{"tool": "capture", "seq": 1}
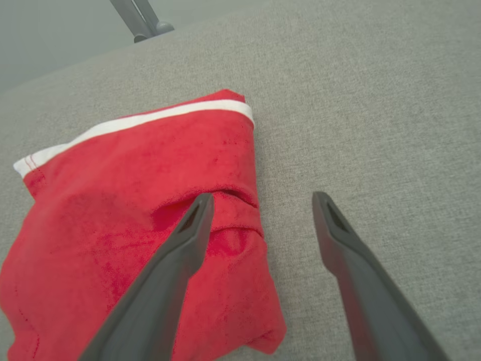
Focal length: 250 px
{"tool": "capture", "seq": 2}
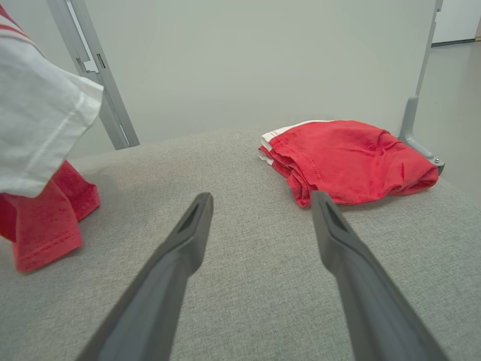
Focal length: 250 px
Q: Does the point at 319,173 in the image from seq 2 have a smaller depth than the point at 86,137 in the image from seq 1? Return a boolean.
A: false
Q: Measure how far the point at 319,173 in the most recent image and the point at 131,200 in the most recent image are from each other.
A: roughly 22.1 centimetres
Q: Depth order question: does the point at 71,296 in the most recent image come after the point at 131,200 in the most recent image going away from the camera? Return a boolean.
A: false
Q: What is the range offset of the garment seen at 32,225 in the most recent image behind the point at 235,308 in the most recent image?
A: roughly 4.3 centimetres
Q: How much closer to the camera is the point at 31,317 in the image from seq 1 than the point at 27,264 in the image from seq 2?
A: 9.1 centimetres
